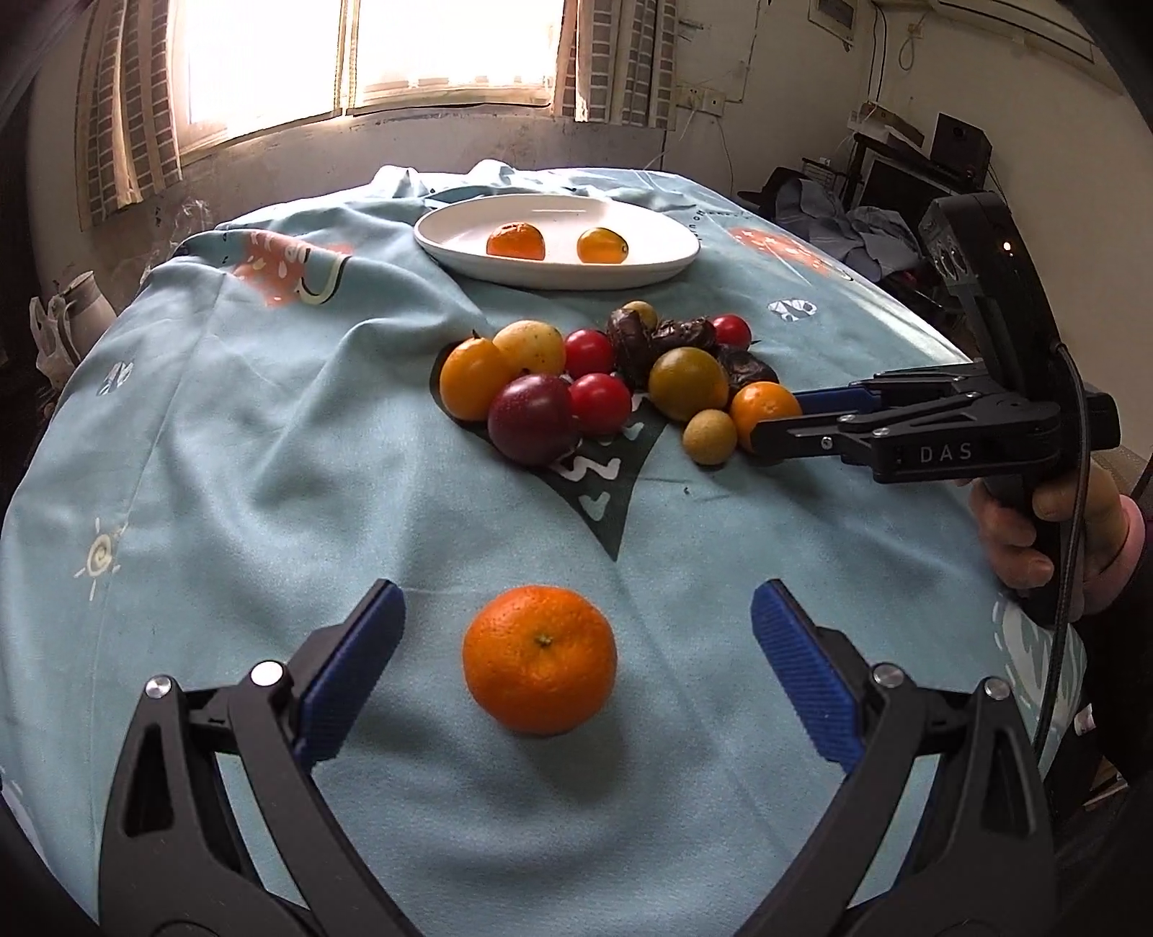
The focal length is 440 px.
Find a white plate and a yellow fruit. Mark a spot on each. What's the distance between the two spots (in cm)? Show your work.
White plate: at (454, 232), depth ~ 37.2 cm
Yellow fruit: at (710, 434), depth ~ 19.6 cm
Gap in the image plane ~ 27.0 cm
Depth gap = 37.2 - 19.6 = 17.6 cm
Straight-line distance = sqrt(gap in the image plane**2 + depth gap**2) = sqrt(27.0**2 + 17.6**2) = 32.2 cm
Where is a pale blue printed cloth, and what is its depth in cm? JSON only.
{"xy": [250, 453], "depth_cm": 17.7}
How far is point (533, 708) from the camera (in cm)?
9.9
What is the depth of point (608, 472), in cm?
19.6
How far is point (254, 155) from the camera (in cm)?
68.4
